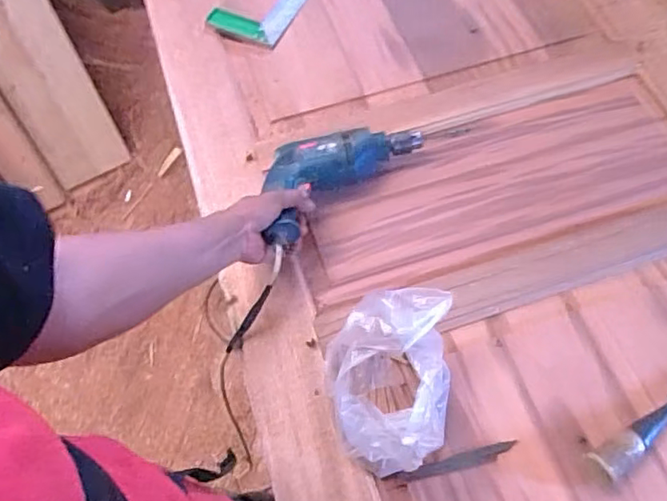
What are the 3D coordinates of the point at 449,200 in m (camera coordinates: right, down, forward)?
(0.168, -0.071, 0.819)

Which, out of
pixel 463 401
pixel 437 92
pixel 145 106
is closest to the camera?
pixel 463 401

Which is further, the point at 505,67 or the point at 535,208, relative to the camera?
the point at 505,67

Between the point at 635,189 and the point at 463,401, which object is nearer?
the point at 463,401

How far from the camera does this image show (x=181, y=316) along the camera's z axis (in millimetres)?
1745

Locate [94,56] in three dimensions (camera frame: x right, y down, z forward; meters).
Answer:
(-0.942, -0.764, 2.387)

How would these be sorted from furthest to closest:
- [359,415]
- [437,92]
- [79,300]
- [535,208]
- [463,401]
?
[437,92], [535,208], [463,401], [359,415], [79,300]

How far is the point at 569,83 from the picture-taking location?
3.054 feet

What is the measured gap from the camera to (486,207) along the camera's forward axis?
809mm

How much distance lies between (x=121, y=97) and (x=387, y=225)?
184.3 cm

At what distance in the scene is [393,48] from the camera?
1004 millimetres

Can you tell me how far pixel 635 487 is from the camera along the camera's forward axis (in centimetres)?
59.8

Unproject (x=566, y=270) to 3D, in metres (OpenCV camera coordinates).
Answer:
(0.311, 0.027, 0.745)

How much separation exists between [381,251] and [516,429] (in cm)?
28.8

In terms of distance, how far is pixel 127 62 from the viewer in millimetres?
2345

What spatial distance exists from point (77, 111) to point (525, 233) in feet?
5.523

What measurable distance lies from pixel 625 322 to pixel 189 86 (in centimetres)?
75.7

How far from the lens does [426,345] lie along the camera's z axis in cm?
59.3

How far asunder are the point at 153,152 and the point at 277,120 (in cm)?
129.7

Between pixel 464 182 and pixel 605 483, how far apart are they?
0.437m

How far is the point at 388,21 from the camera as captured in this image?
1.031m

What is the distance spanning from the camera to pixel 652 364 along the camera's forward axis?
2.202 feet

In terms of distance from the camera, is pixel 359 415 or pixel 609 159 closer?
pixel 359 415
